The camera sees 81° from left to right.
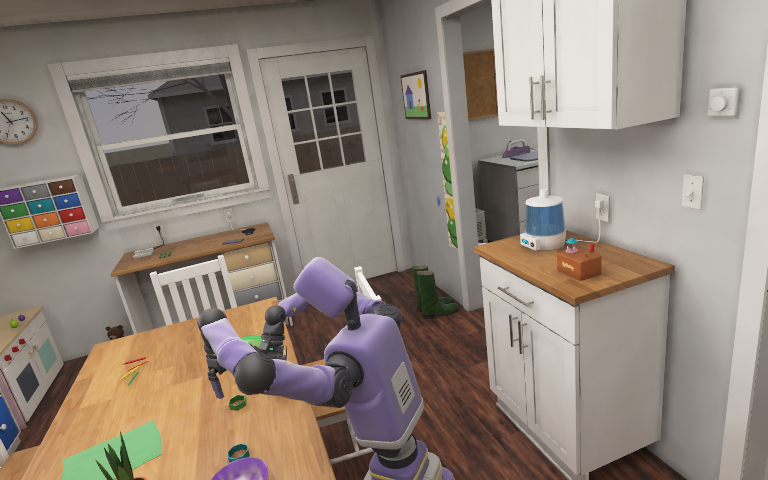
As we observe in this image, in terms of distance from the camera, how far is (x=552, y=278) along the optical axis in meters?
1.712

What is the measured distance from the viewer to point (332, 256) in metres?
4.148

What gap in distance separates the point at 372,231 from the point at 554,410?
2.606m

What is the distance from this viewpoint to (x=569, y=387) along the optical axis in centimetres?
171.9

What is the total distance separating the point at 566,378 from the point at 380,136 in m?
2.794

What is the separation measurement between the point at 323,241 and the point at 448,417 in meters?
2.118

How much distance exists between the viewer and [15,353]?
2.891 m

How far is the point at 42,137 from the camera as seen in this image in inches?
126.08

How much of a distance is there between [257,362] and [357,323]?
1.167 feet

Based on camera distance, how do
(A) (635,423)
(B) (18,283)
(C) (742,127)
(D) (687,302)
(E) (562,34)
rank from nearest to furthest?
(C) (742,127) → (E) (562,34) → (D) (687,302) → (A) (635,423) → (B) (18,283)

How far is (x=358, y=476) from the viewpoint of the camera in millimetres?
2109

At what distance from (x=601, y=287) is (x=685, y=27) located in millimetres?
876

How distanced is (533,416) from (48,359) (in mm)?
3346

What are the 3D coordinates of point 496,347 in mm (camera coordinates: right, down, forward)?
(552, 527, 2226)

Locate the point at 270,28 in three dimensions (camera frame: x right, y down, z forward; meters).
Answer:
(-0.879, -1.638, 3.514)

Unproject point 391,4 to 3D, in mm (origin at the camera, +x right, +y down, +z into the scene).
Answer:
(58, -1820, 3507)

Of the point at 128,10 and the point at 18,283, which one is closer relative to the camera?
the point at 128,10

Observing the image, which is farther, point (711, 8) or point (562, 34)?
point (562, 34)

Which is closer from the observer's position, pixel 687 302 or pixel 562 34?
pixel 562 34

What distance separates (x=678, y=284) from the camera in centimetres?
168.2

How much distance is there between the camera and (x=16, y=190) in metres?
3.061

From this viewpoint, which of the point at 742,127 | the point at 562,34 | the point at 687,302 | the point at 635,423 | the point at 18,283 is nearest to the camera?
the point at 742,127

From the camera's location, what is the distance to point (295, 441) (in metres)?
1.313
